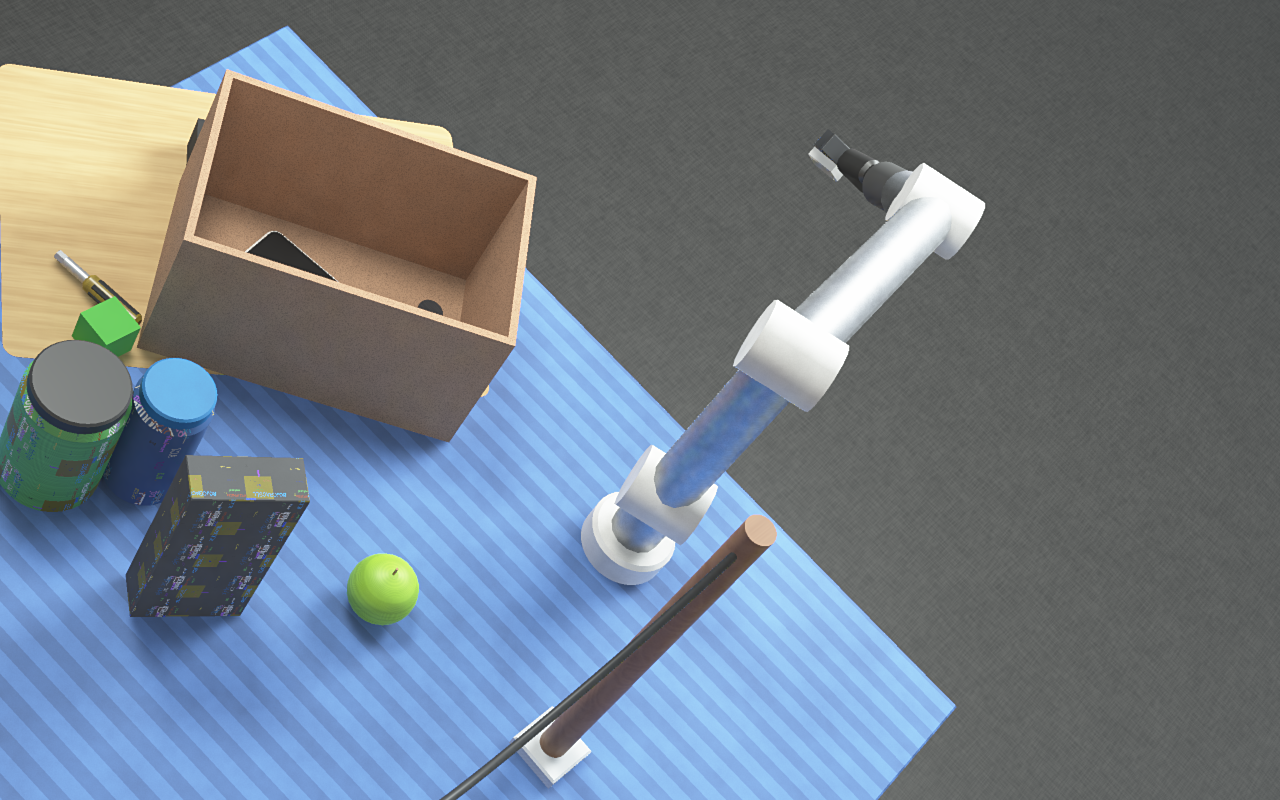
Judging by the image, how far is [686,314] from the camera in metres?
3.279

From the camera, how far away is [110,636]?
1.740 metres

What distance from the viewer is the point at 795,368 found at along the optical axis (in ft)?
5.588

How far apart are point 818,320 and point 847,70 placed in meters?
2.084

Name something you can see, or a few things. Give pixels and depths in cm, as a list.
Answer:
- screwdriver (95, 285): 189.2 cm
- jar (161, 430): 171.6 cm

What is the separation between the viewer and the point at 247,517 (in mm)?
1647

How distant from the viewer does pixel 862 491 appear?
3.239m

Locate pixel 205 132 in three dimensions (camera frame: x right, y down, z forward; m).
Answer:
(-0.390, -0.240, 1.895)

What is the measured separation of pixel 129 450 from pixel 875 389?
70.90 inches

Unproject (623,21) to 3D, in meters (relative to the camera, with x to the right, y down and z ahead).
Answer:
(-0.028, -0.640, 3.571)

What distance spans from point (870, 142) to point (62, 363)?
2.205 meters

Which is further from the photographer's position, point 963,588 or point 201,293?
point 963,588

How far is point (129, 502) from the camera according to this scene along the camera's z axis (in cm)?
180.5

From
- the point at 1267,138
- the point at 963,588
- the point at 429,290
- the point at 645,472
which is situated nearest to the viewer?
the point at 645,472

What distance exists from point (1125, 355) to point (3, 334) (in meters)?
2.292

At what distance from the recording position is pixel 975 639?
3.178m

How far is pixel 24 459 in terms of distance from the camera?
5.628ft

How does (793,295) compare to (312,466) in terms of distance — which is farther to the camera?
(793,295)
